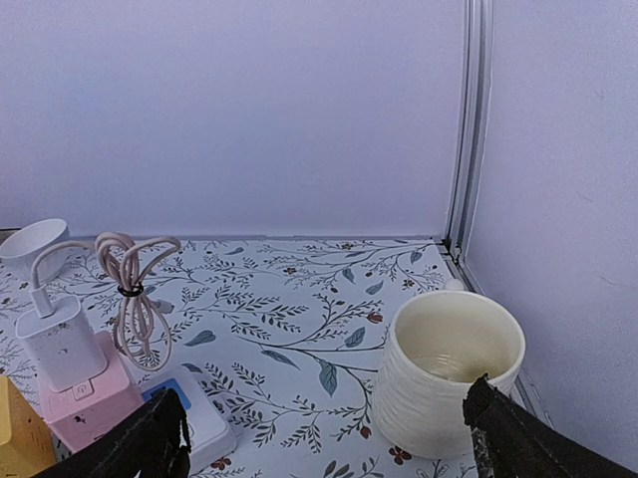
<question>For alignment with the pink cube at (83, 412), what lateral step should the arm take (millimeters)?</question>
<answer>left 129</answer>
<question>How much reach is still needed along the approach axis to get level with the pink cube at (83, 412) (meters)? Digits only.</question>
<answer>0.020</answer>
